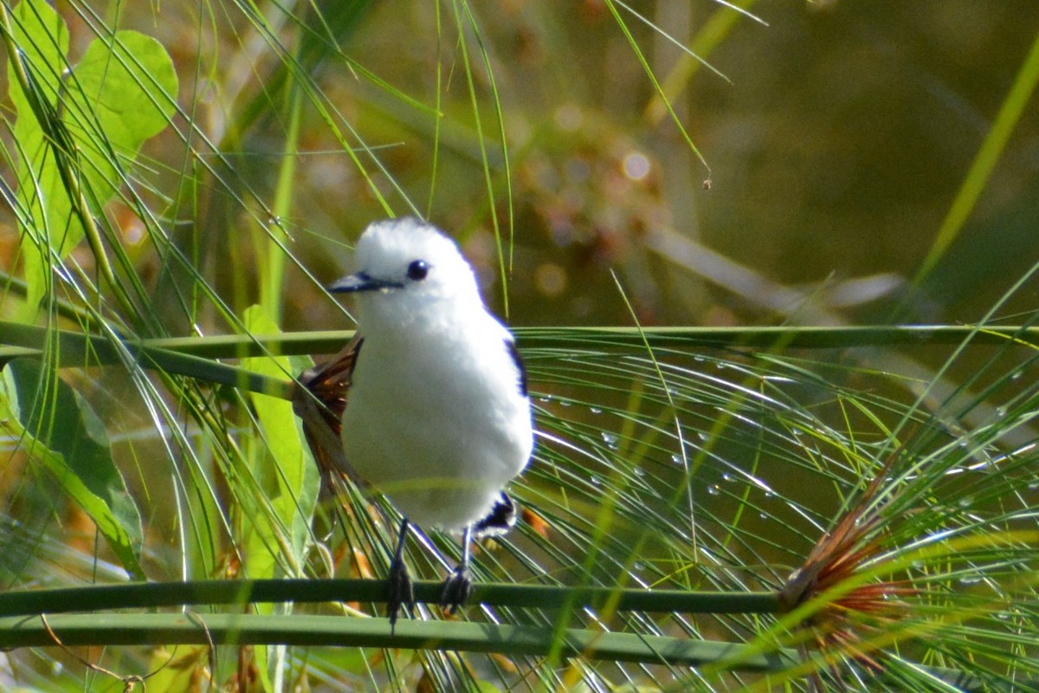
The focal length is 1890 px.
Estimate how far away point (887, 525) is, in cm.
41.6
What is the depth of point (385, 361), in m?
0.497
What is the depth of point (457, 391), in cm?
50.6
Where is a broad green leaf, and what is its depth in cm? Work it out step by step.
Pixel: (282, 455)
Opposite edges: (258, 306), (274, 576)
Span in pixels = sqrt((274 - 258)^2 + (576 - 306)^2) = 270 px
Physical span: about 7.0 cm
Distance from the camera = focal length * physical span / span in pixels = 1890 * 7.0 / 270 = 49.0 cm
